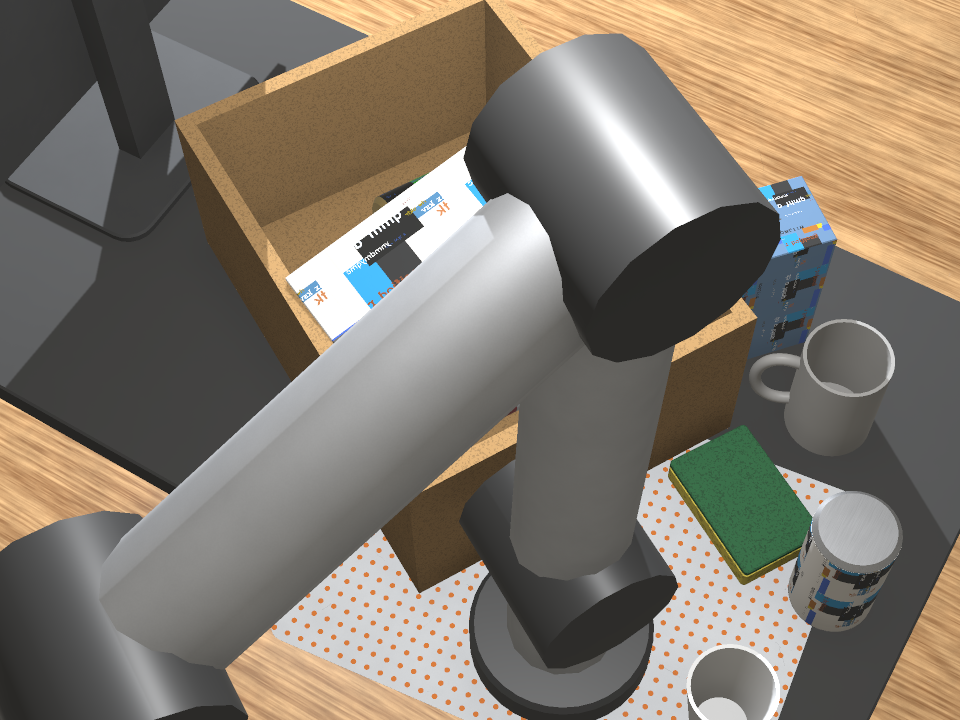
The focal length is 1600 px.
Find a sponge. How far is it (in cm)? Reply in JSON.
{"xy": [742, 503], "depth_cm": 128.5}
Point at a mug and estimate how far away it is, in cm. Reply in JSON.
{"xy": [840, 368], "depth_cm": 134.6}
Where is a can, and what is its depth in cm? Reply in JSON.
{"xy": [844, 560], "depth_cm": 115.3}
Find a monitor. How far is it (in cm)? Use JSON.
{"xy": [94, 145], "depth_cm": 150.4}
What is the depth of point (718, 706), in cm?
122.0
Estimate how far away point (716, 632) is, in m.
1.255
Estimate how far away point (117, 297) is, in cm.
142.6
